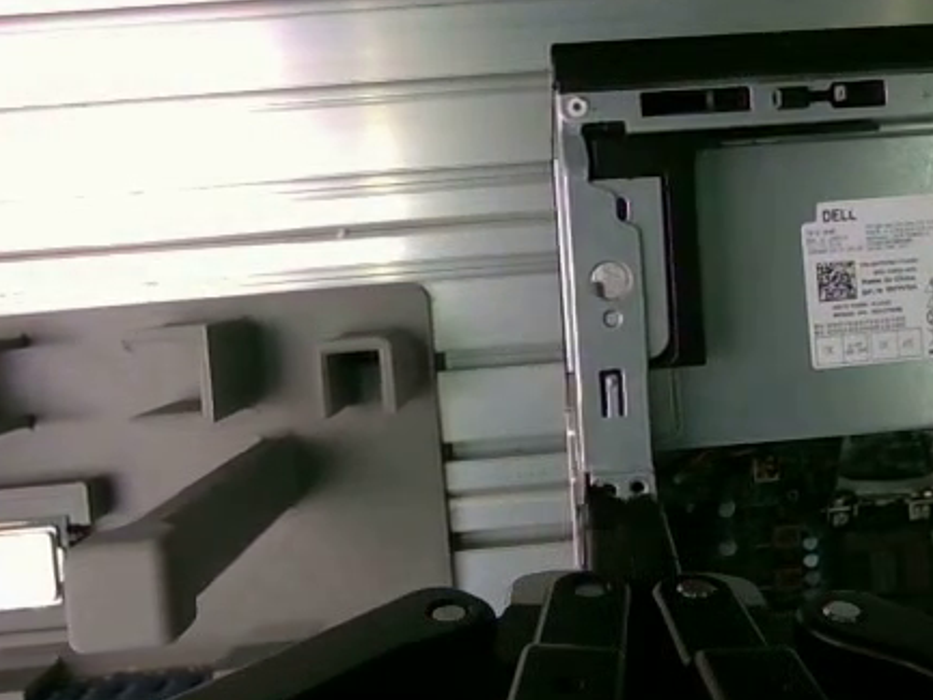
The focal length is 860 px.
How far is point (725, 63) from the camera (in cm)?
20.6
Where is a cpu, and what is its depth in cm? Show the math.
Position in the image: (22, 569)
Endpoints: (20, 526), (20, 610)
Span in pixels = 610 - 526 = 84 px
Real span ≈ 3.5 cm
Distance = focal length · real span / span in pixels = 860 · 3.5 / 84 = 35.8 cm
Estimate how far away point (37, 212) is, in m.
0.366
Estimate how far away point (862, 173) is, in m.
0.218
